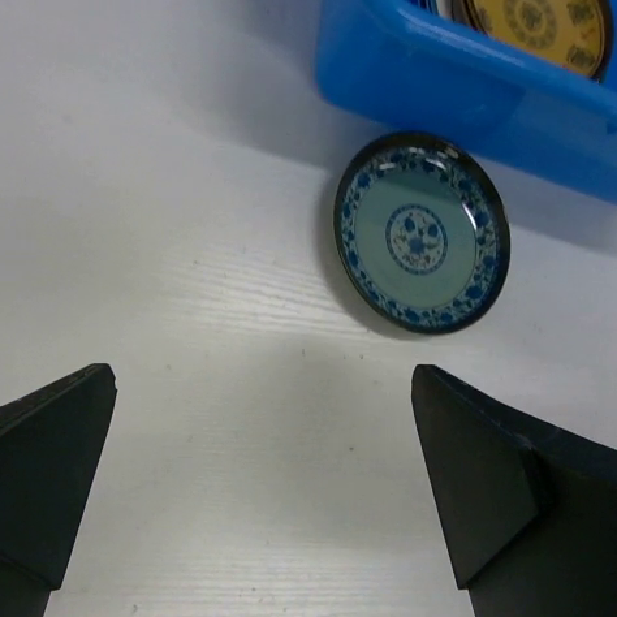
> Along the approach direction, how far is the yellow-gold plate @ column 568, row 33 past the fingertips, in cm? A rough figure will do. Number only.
37
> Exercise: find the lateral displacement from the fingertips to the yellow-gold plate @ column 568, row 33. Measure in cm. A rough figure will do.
24 to the right
